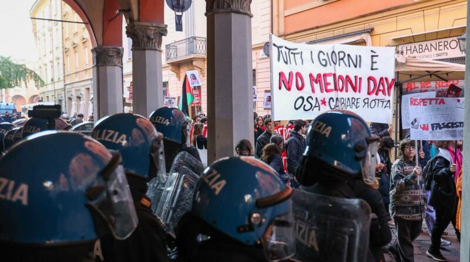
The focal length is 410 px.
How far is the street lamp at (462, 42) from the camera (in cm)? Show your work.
Opposite edges: (464, 33), (464, 51)
Real span ~ 38.6 cm
Span in pixels = 51 - 33 = 18 px
Distance from the camera = focal length * real span / span in pixels = 410 * 38.6 / 18 = 879.2 cm
